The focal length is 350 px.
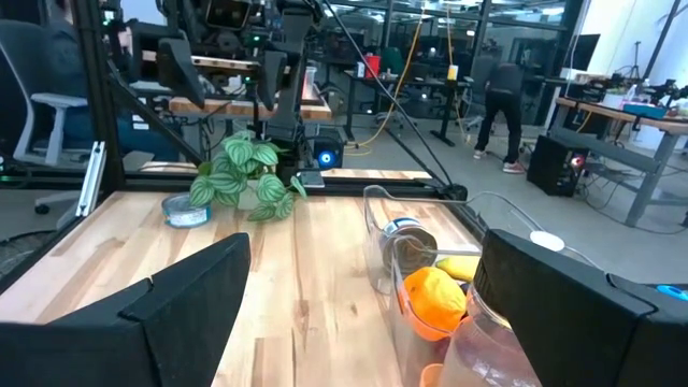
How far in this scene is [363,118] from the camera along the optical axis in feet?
16.251

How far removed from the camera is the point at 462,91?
4571 mm

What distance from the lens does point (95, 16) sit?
605 mm

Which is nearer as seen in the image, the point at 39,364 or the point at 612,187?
the point at 39,364

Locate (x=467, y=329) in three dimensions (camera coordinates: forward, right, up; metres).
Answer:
(0.249, 0.090, -0.097)

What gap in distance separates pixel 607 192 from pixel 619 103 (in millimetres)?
954

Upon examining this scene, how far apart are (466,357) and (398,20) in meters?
4.697

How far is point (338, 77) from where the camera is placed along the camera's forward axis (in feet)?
14.860

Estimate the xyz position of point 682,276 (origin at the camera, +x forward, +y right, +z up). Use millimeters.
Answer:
(2053, 2020, -493)

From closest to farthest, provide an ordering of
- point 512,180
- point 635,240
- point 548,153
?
point 635,240
point 548,153
point 512,180

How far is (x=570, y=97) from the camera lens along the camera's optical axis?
313.1cm

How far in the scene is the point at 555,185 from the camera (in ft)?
10.006

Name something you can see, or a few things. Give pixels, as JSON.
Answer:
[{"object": "standing person", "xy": [503, 91]}, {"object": "office chair", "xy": [48, 118]}]

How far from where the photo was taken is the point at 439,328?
34.6 cm

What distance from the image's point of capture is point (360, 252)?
2.016ft

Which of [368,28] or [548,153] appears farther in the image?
[368,28]

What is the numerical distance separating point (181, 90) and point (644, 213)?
146.76 inches

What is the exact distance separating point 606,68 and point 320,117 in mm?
3980
